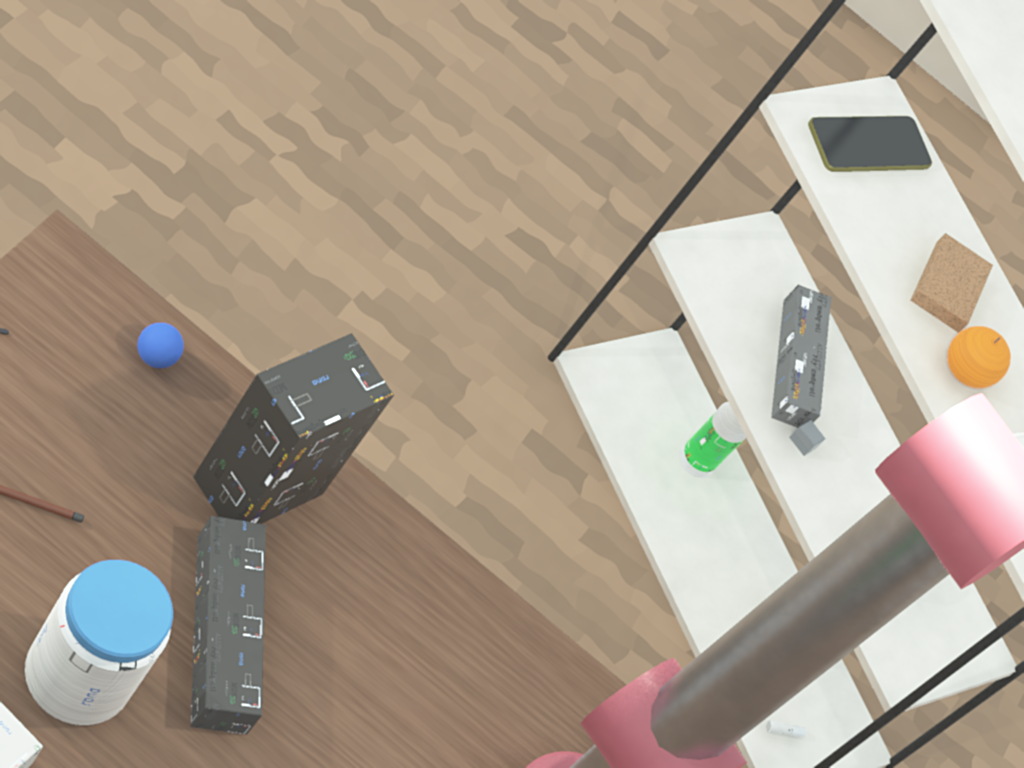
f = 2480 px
Depth-wise, pixel [630, 370] or the box at [293, 432]: which comes first?
Going with the box at [293, 432].
Depth-wise, the jar at [99, 642] or pixel [852, 752]: which comes first?
Going with the jar at [99, 642].
Depth-wise, pixel [241, 605] or pixel [222, 262]: which comes first?
Going with pixel [241, 605].
Depth-wise, pixel [891, 41] or pixel [101, 519]: which comes first?
Going with pixel [101, 519].
